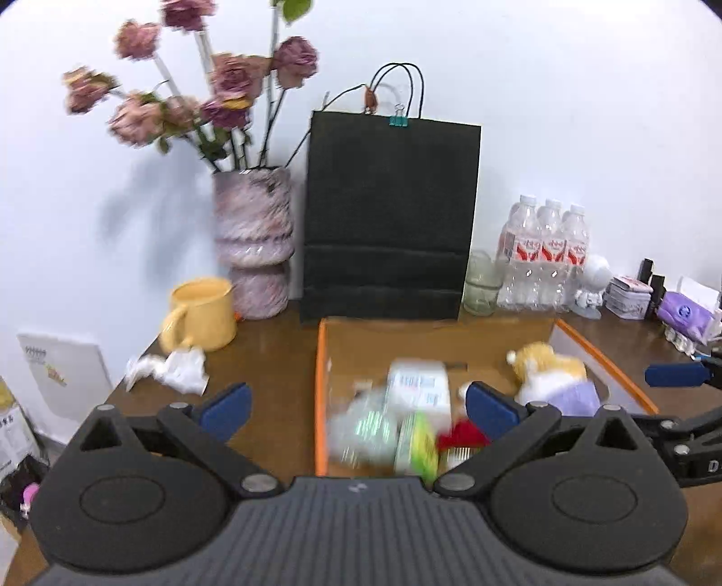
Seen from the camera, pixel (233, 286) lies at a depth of 51.6 cm.
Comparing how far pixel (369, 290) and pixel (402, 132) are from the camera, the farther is pixel (369, 290).
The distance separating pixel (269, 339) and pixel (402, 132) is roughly 35.4 cm.
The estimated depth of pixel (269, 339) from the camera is 47.7 cm.
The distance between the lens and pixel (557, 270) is 58.2 cm.
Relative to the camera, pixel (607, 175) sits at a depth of 55.0 cm.
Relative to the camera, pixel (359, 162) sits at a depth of 44.5 cm.
